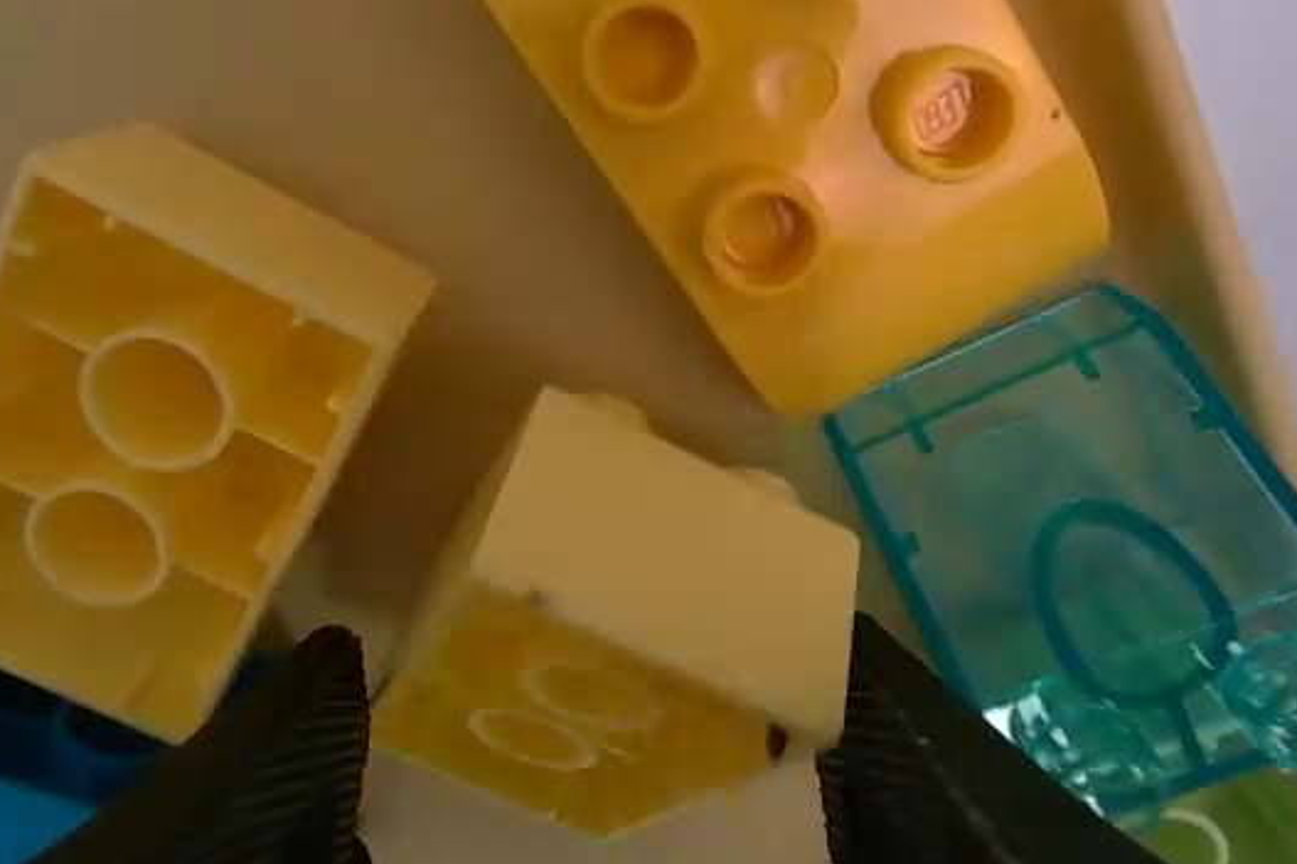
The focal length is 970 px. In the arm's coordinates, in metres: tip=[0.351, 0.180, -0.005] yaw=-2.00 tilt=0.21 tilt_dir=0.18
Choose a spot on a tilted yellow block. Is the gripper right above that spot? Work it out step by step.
Tilted yellow block: pixel (643, 564)
Going straight down, the gripper lands at: (594, 673)
Error right in the image ≈ 0.006 m
Error up in the image ≈ 0.019 m
Image right, in the arm's axes = (cos(yaw), sin(yaw)) = (cos(-2.00), sin(-2.00)) = (-0.416, -0.909)
Image up, in the arm's axes = (-sin(yaw), cos(yaw)) = (0.909, -0.416)
Move = error right × image right + error up × image up = 0.006 × (-0.416, -0.909) + 0.019 × (0.909, -0.416) = (0.015, -0.013) m
New position = tip + move = (0.351, 0.180) + (0.015, -0.013) = (0.366, 0.167) m
Length of the move = √(0.015² + (-0.013)²) = 0.01985 m
Lined up (within 0.02 m)? 0.01985 < 0.02, so yes
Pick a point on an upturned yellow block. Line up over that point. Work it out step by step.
Upturned yellow block: pixel (139, 417)
Going straight down, the gripper lands at: (594, 673)
Error right in the image ≈ -0.040 m
Error up in the image ≈ 0.028 m
Image right, in the arm's axes = (cos(yaw), sin(yaw)) = (cos(-2.00), sin(-2.00)) = (-0.416, -0.909)
Image up, in the arm's axes = (-sin(yaw), cos(yaw)) = (0.909, -0.416)
Move = error right × image right + error up × image up = -0.040 × (-0.416, -0.909) + 0.028 × (0.909, -0.416) = (0.042, 0.025) m
New position = tip + move = (0.351, 0.180) + (0.042, 0.025) = (0.393, 0.205) m
Length of the move = √(0.042² + 0.025²) = 0.049 m
Already lined up (within 0.02 m)? 0.049 ≥ 0.02, so no
